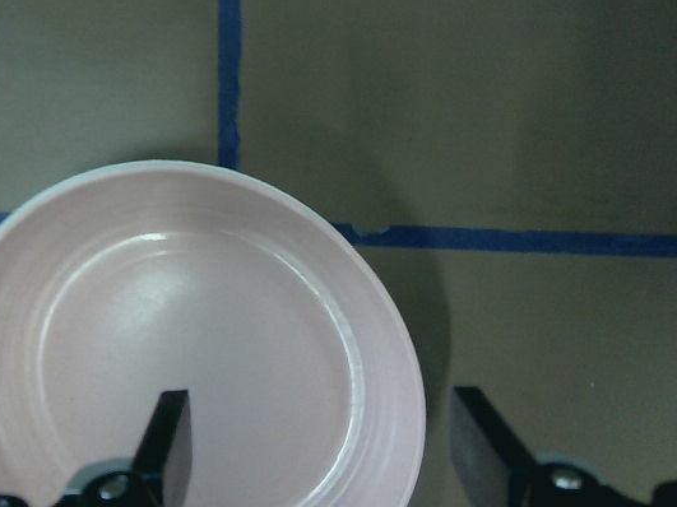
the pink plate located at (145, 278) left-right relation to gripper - left
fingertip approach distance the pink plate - 4.1 inches
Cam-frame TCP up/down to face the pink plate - up
